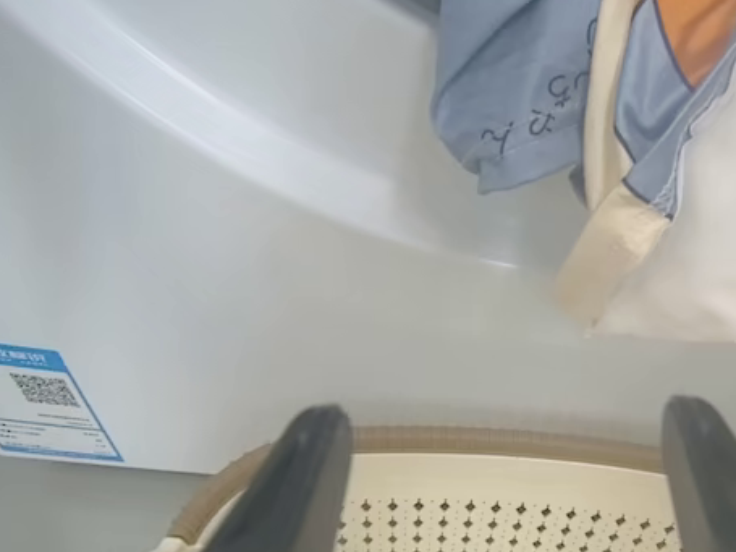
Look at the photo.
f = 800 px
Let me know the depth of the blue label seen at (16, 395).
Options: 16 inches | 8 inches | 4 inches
16 inches
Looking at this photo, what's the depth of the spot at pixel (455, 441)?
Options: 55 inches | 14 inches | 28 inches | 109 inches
14 inches
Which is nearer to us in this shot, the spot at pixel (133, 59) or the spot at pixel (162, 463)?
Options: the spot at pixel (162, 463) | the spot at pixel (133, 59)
the spot at pixel (133, 59)
